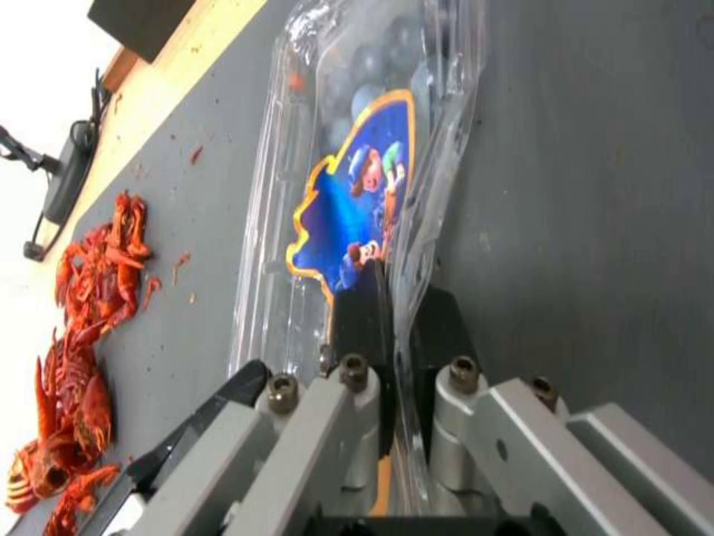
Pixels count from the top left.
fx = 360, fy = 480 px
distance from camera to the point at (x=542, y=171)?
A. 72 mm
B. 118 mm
B
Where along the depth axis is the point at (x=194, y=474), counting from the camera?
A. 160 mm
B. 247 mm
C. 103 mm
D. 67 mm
D
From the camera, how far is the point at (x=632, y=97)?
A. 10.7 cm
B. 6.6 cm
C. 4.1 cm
A
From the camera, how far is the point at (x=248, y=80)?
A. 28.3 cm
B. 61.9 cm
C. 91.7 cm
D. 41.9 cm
A
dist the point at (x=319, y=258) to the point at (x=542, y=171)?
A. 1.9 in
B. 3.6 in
B
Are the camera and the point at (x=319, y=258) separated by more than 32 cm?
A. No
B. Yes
A
